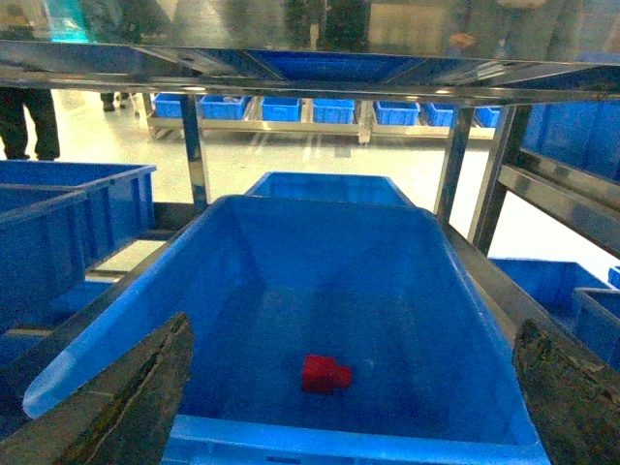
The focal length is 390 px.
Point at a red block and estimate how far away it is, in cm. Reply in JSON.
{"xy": [325, 373], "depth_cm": 45.9}
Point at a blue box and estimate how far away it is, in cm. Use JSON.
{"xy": [330, 291], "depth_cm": 66.4}
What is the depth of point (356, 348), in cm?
54.3
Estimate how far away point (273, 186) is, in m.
1.044
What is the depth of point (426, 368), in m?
0.491
